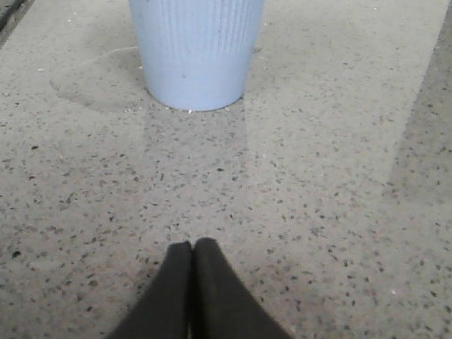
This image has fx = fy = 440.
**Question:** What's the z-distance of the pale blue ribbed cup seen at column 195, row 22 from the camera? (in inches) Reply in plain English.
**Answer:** The pale blue ribbed cup seen at column 195, row 22 appears at a camera distance of 7.9in.

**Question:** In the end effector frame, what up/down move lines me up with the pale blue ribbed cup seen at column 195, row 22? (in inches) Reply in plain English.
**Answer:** In the wrist view, the vertical jog that puts the tool tip in line with the pale blue ribbed cup seen at column 195, row 22 is 2.2in up.

